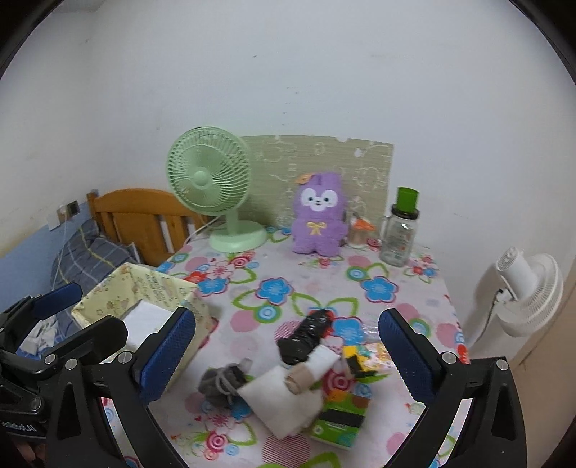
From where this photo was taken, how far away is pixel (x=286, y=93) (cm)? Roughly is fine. 50 cm
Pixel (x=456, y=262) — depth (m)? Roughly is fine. 0.58 m
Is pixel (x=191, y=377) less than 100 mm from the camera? No
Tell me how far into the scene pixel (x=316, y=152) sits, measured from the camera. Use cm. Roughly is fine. 57 cm
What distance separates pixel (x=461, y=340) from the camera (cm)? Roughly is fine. 29 cm
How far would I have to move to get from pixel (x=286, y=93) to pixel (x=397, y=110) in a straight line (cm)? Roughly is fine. 30 cm
